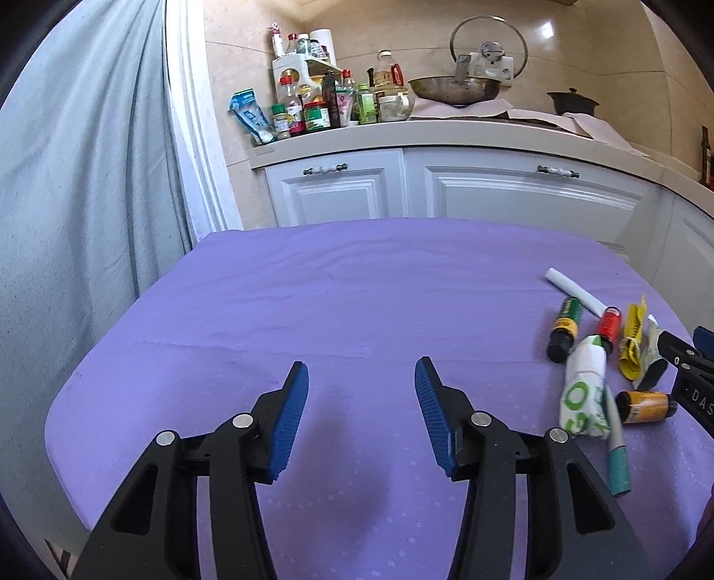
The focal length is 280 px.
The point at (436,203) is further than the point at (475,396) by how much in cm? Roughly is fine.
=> 47 cm.
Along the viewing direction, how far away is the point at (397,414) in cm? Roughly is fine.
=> 17 cm.
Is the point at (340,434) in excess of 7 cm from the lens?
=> Yes.
